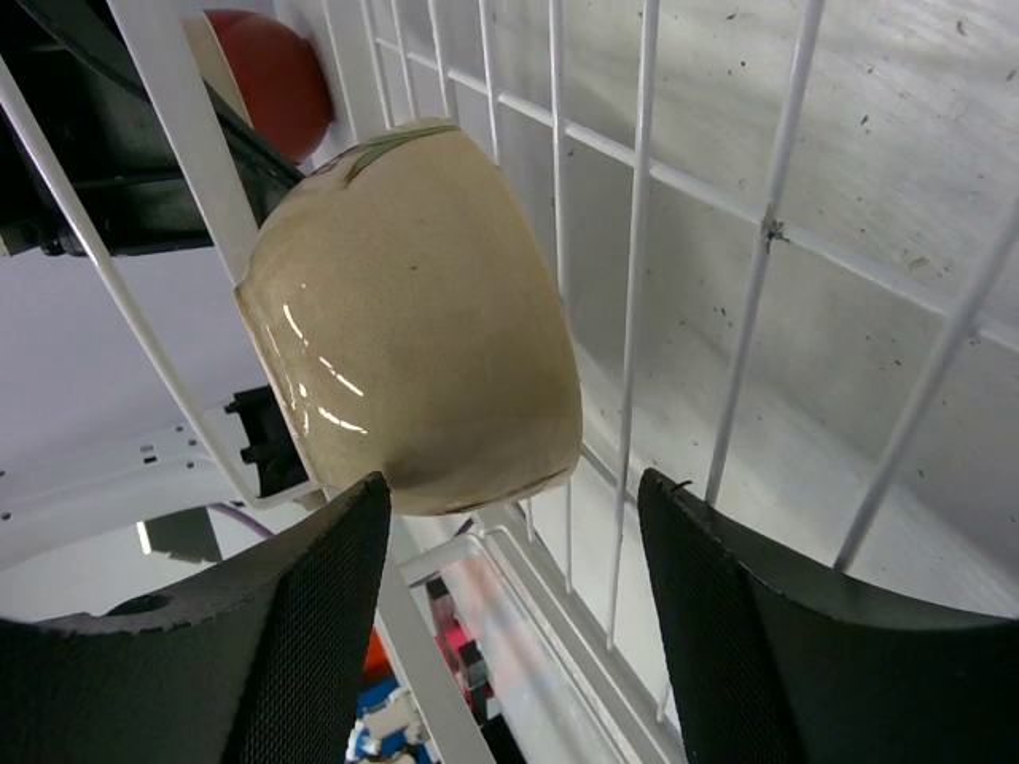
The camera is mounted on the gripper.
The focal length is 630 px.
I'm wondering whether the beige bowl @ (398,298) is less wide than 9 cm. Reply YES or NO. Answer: YES
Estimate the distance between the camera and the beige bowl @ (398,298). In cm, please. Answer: 13.1 cm
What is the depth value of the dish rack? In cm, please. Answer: 23.6 cm
